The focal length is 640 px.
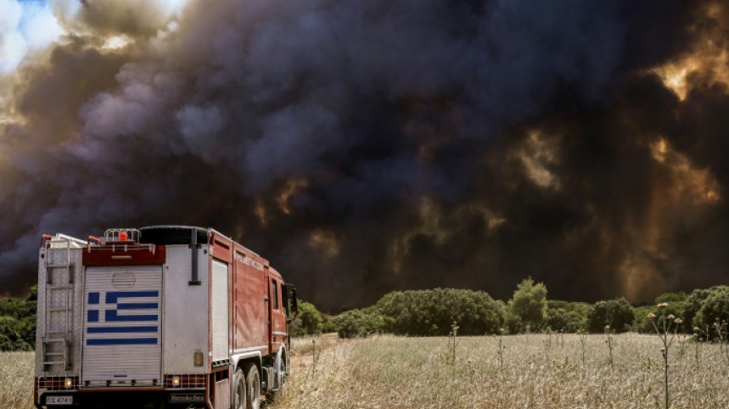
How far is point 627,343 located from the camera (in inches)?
1324

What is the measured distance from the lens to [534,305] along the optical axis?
258 feet

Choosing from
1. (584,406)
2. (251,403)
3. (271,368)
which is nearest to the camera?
(584,406)

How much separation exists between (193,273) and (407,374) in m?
8.04

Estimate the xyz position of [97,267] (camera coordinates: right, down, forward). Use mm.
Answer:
(-4701, 1113, 11204)

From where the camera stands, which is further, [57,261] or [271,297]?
[271,297]

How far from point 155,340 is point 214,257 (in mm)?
1727

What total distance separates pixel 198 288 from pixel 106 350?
6.23 ft

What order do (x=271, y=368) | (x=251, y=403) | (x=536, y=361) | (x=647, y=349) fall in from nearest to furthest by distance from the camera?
(x=251, y=403) < (x=271, y=368) < (x=536, y=361) < (x=647, y=349)

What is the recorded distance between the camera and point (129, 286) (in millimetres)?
11136

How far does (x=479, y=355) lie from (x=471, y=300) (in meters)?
44.2

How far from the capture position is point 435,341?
3930 cm

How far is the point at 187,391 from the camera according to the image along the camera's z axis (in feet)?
35.7

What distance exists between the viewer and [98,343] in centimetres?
1103

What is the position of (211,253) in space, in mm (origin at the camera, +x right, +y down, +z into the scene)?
(-2694, 862, 11245)

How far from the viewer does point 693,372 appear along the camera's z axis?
1690 cm

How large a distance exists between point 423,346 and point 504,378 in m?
16.6

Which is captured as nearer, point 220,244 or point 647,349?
point 220,244

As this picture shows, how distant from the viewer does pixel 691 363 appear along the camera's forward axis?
1929 cm

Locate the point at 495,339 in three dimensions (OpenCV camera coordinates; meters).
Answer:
(8.28, 8.58, 40.47)

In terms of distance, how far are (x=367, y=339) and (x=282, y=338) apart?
2451cm

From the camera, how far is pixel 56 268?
11216 mm

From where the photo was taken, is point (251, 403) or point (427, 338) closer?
point (251, 403)
